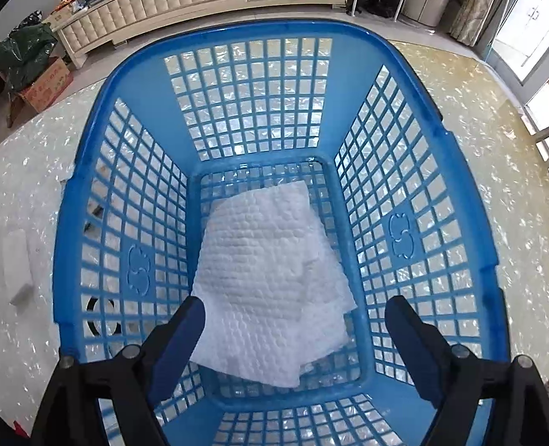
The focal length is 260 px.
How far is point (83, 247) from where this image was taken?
0.319 ft

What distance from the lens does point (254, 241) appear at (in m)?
0.150

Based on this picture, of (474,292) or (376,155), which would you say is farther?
(376,155)

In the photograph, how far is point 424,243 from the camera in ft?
0.364

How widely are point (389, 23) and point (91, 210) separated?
67.03 inches

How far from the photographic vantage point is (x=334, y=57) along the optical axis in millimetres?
141

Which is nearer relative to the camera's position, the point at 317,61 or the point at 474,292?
the point at 474,292

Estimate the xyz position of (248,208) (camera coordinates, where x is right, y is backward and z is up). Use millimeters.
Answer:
(-16, -156, 9)

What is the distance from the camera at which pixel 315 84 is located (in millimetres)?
164

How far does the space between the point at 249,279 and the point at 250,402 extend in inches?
4.19

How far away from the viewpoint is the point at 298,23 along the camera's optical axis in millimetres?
122

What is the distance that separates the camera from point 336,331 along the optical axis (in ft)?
0.482

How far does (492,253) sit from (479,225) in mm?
13

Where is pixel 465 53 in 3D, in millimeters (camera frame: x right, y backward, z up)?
(1192, -1020, 1123)

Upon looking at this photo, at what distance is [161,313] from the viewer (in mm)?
150

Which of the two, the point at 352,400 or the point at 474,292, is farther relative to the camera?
the point at 352,400

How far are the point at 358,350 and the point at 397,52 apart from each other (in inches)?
8.18

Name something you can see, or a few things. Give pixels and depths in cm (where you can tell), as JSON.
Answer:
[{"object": "blue basket", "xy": [98, 120], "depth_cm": 10.5}, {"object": "white rectangular block", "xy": [17, 265]}, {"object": "white quilted cloth", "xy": [273, 274], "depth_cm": 14.2}]
